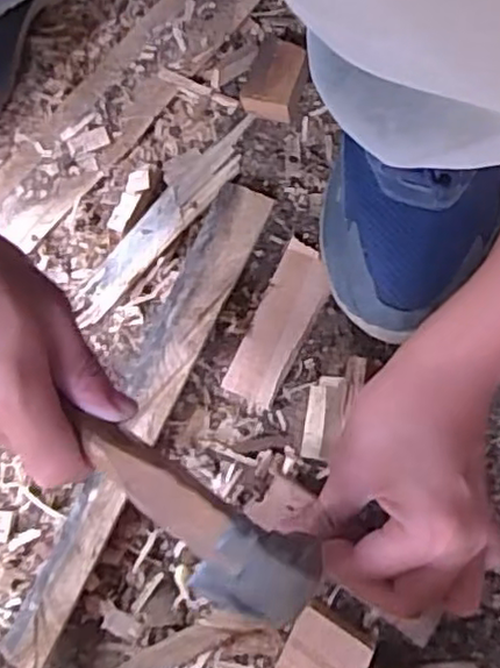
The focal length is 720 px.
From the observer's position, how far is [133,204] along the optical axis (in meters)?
0.475

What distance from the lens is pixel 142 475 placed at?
328 mm

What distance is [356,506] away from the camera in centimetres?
38.4

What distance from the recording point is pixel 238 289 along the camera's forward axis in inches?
17.97

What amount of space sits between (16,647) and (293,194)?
292mm

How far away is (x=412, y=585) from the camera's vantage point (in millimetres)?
370

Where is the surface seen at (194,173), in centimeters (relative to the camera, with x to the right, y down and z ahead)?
(-3.7, -10.7, 47.3)

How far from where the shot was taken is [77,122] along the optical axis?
0.486 m

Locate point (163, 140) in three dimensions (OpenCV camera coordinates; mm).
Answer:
(-59, -133, 483)

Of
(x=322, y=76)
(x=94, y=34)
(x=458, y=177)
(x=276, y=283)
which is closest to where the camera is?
(x=322, y=76)

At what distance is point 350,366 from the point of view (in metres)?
0.431

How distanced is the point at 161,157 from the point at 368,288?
17.2cm

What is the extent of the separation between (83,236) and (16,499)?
159mm

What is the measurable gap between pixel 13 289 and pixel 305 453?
196mm

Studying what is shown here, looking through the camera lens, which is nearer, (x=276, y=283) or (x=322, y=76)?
(x=322, y=76)

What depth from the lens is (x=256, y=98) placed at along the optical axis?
45.9cm

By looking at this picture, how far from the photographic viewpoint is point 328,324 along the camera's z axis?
0.452 metres

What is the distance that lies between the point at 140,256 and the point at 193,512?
19.7 centimetres

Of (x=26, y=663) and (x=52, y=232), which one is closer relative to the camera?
(x=26, y=663)

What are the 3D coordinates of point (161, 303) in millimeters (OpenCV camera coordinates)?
(-56, -22, 470)

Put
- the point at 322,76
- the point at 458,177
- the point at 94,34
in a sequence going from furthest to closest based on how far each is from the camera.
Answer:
the point at 94,34 > the point at 458,177 > the point at 322,76

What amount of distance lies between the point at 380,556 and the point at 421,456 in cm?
5.0

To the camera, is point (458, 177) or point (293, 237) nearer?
point (458, 177)
